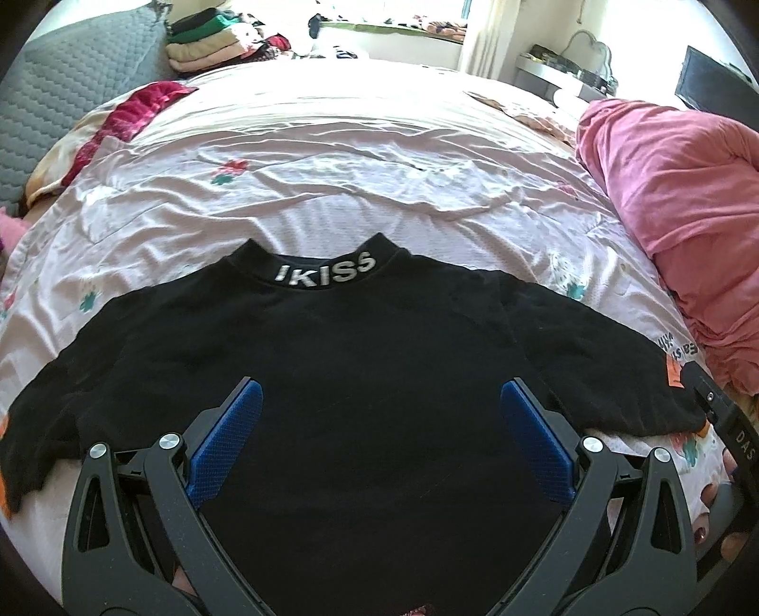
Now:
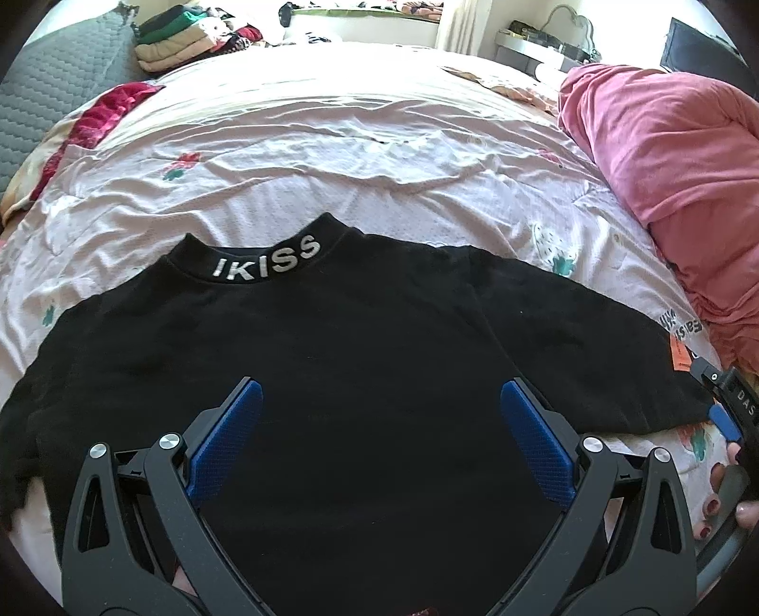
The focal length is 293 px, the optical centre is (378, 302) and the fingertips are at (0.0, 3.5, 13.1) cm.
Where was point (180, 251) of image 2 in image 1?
[242, 254]
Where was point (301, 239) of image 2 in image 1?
[359, 255]
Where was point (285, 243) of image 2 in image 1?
[345, 257]
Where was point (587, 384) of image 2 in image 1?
[593, 388]
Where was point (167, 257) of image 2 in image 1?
[229, 259]
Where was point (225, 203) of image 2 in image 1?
[279, 214]
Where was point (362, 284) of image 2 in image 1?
[411, 297]
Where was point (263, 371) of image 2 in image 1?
[316, 367]
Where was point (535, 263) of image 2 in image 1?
[552, 287]
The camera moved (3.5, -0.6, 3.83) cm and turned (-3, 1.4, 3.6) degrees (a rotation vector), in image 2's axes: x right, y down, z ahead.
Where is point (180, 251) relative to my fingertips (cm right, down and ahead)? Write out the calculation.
Match in image 1: (242, 254)
Lens distortion: too large to triangulate
Depth ≈ 21.2 cm
Right of the camera ≈ -17.5 cm
Down from the camera ≈ -4.5 cm
From the fingertips = (right, down, depth) - fingertips = (-17.5, -4.5, 21.2) - (0.0, 3.5, 13.1) = (-17.5, -8.0, 8.1) cm
Between the fingers? no
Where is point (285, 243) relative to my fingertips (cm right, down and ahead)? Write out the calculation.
Match in image 1: (345, 257)
Lens distortion: too large to triangulate
Depth ≈ 22.4 cm
Right of the camera ≈ -7.5 cm
Down from the camera ≈ -4.7 cm
From the fingertips = (right, down, depth) - fingertips = (-7.5, -4.7, 22.4) - (0.0, 3.5, 13.1) = (-7.5, -8.2, 9.3) cm
Between the fingers? no
